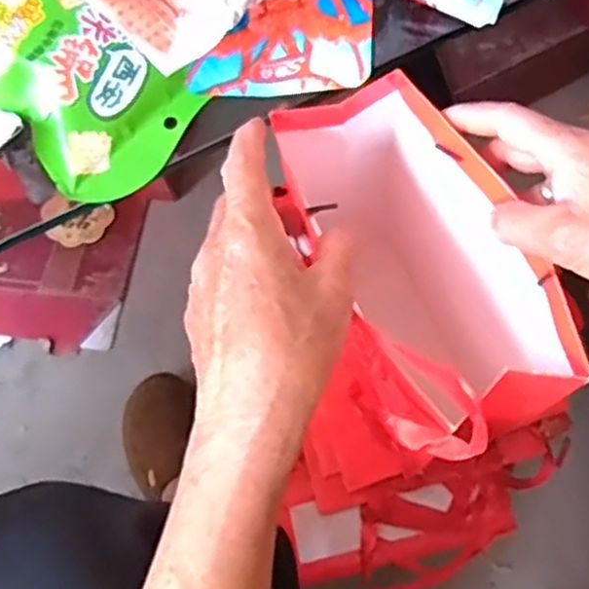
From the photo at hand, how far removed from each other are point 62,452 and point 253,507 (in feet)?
1.978

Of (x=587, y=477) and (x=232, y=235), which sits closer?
(x=232, y=235)

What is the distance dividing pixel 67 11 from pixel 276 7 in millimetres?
109

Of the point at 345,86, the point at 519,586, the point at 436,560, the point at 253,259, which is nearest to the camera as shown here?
the point at 253,259

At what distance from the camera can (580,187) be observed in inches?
12.33

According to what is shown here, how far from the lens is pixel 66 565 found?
0.306 meters

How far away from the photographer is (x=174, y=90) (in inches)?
15.19

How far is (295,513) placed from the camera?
0.575 meters

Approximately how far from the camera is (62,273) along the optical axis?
0.891m

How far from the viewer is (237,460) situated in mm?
271

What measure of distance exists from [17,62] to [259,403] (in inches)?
8.59

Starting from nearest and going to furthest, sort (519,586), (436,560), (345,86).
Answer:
1. (345,86)
2. (436,560)
3. (519,586)

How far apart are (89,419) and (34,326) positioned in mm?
135

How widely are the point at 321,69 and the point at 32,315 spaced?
0.628m

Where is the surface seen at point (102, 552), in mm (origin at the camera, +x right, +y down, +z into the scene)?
(-80, 109, 317)

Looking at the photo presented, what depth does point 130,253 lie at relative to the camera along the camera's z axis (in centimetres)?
89.4

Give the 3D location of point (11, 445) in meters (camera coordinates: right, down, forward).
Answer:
(-0.312, 0.165, 0.828)

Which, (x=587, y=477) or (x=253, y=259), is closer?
(x=253, y=259)

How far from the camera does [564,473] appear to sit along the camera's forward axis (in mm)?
762

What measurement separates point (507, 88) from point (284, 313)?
684mm

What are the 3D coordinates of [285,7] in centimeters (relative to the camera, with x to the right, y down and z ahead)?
(-0.5, -15.8, 38.1)

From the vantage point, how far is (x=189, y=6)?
1.126 ft

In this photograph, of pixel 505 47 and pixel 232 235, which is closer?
pixel 232 235
